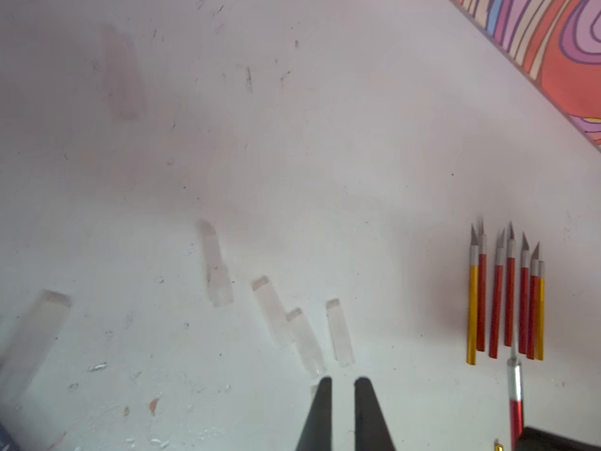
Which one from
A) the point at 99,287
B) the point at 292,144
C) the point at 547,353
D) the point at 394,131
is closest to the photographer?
the point at 99,287

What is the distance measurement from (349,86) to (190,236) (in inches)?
6.84

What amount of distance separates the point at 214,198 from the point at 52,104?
90 millimetres

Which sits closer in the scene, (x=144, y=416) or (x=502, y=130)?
(x=144, y=416)

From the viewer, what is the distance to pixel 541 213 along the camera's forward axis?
1.319ft

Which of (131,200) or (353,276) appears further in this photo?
(353,276)

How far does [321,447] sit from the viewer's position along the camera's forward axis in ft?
0.226

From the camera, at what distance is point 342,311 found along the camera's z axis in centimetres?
24.6

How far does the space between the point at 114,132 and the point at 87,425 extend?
142 mm

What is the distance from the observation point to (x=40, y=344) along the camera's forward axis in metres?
0.171

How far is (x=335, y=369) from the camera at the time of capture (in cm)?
24.0

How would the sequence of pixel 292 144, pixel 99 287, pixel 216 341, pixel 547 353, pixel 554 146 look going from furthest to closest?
pixel 554 146
pixel 547 353
pixel 292 144
pixel 216 341
pixel 99 287

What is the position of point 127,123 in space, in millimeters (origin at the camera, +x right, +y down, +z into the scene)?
(-97, -55, 196)

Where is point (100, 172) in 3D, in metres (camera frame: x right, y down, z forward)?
(-0.106, -0.027, 0.188)

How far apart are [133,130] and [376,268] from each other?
7.62 inches

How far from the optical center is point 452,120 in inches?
13.09

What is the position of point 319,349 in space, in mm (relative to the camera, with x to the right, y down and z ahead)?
(16, 84, 235)

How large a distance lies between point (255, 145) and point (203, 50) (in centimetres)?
6.5

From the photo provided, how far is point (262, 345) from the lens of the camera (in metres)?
0.218

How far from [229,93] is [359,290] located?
0.167m

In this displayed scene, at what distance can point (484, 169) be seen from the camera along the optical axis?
1.149ft

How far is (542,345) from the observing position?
363 mm

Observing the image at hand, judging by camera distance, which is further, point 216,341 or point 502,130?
point 502,130
